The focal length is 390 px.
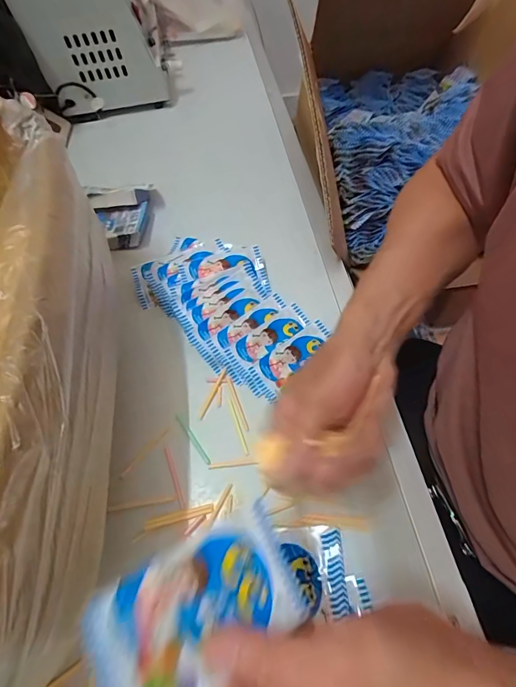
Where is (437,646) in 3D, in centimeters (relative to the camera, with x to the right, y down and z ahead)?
(8.7, 14.3, 19.7)

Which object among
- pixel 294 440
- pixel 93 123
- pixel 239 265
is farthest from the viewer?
pixel 93 123

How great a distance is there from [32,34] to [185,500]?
76.0 cm

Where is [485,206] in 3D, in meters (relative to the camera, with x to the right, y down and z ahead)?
(0.189, -0.115, 0.303)

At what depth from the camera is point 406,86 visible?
0.667 m

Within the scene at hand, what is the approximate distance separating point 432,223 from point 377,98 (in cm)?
49.9

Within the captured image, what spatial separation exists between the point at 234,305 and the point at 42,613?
0.307 metres

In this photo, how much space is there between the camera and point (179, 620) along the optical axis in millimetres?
209

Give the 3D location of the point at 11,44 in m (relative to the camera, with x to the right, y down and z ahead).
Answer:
(-0.391, -0.482, 0.593)

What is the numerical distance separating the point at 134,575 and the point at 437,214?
34.5 cm

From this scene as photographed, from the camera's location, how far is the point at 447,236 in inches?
13.30

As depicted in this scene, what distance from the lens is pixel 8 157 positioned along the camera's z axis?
1.142 ft

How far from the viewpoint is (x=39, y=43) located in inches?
24.60

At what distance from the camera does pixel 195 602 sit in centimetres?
21.7

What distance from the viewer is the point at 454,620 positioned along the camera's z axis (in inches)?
12.28

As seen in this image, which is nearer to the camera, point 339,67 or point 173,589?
point 173,589

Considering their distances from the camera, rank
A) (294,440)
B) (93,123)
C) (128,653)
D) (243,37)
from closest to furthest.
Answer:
(128,653) < (294,440) < (93,123) < (243,37)

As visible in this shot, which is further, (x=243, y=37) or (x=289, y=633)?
(x=243, y=37)

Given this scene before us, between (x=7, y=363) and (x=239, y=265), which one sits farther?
(x=239, y=265)

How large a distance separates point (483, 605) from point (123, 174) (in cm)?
102.7

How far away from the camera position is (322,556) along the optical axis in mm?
334

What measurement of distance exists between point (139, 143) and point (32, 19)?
0.296 meters

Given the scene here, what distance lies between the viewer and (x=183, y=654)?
204 millimetres
